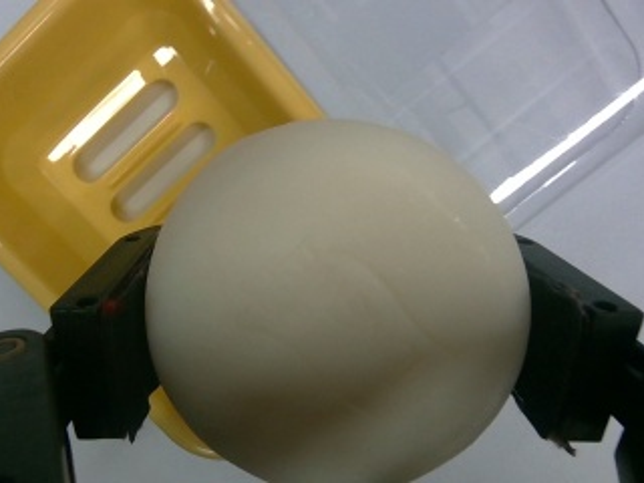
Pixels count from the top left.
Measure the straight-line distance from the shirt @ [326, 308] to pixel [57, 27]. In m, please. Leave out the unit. no shirt in view
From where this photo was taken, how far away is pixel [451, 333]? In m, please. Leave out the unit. 0.071
